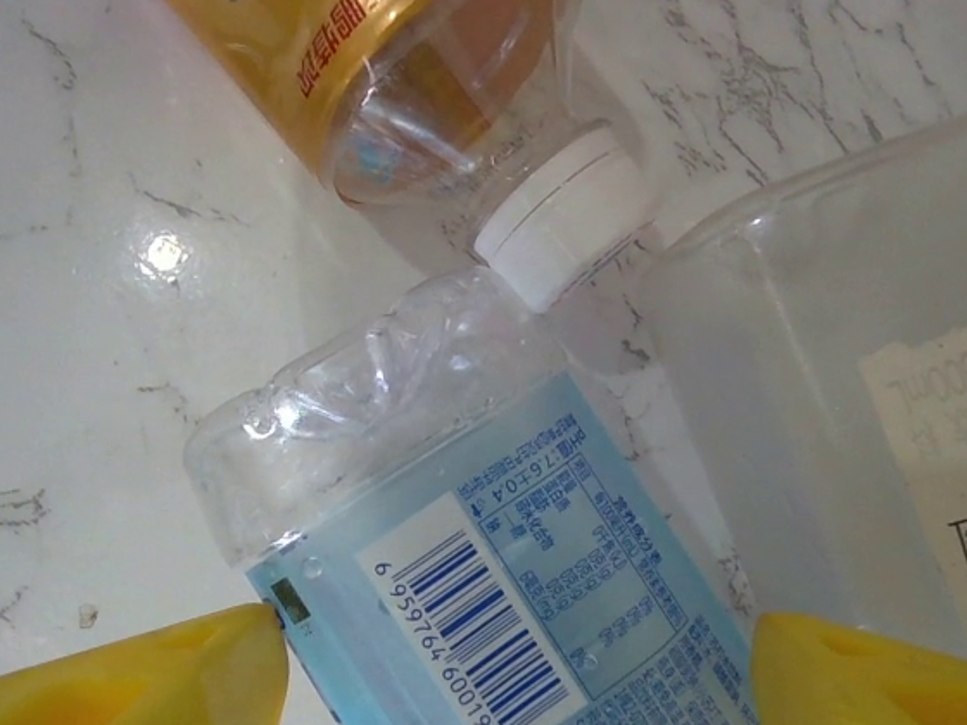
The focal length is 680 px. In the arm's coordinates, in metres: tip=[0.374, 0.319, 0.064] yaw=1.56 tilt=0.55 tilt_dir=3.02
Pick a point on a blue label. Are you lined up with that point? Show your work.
Blue label: pixel (505, 624)
Going straight down, the gripper lands at: (518, 645)
Error right in the picture: about -0.002 m
Error up in the picture: about 0.005 m
Picture right, in the arm's axes = (cos(yaw), sin(yaw)) = (cos(1.56), sin(1.56)) = (0.011, 1.000)
Picture up, in the arm's axes = (-sin(yaw), cos(yaw)) = (-1.000, 0.011)
Move = error right * picture right + error up * picture up = -0.002 * (0.011, 1.000) + 0.005 * (-1.000, 0.011) = (-0.005, -0.002) m
Goal = tip + move = (0.374, 0.319) + (-0.005, -0.002) = (0.369, 0.317) m
Distance to move = sqrt((-0.005)^2 + (-0.002)^2) = 0.005 m
Lined up (within 0.02 m)? 0.005 < 0.02, so yes
